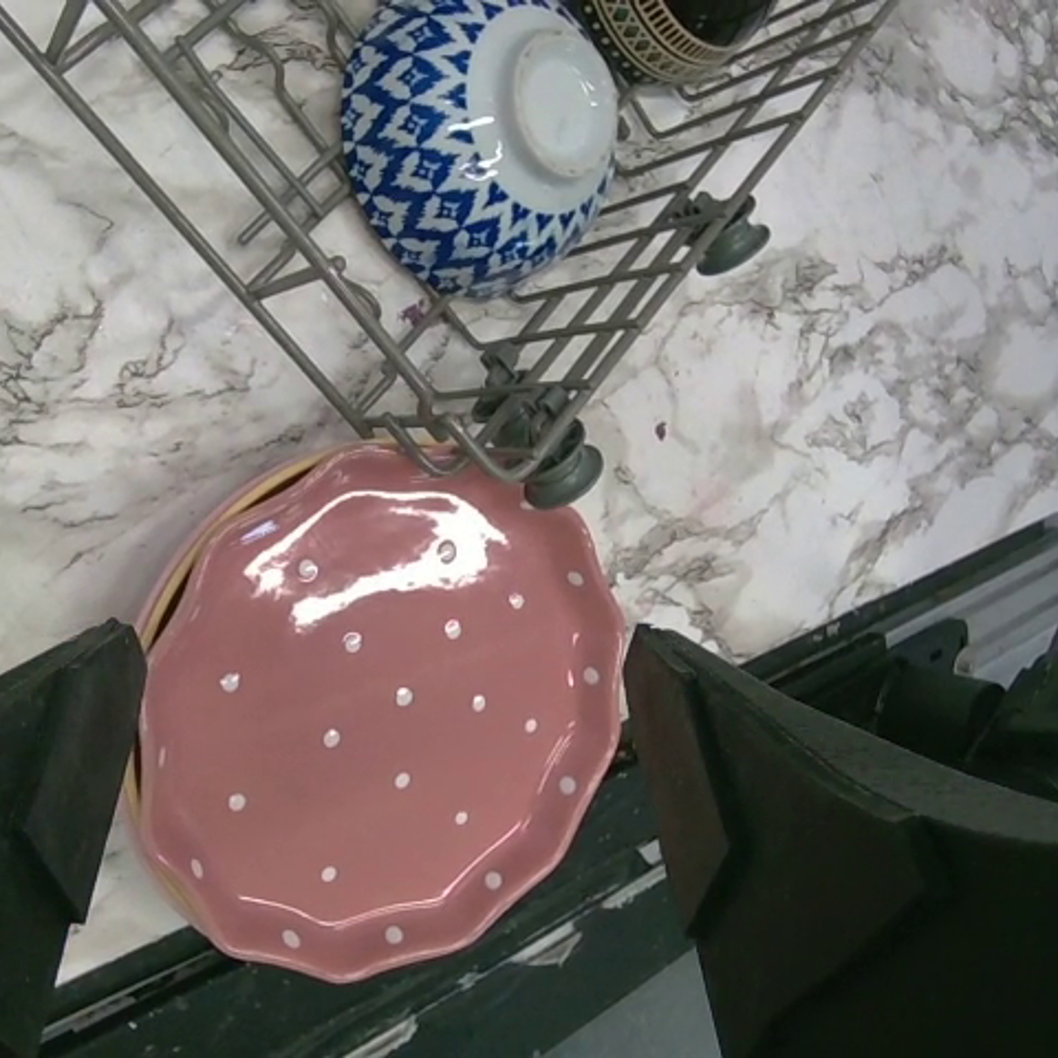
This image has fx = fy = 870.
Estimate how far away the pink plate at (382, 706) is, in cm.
30.8
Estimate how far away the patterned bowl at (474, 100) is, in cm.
31.3
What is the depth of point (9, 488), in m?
0.273
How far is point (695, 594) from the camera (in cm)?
45.8
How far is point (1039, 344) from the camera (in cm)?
64.3
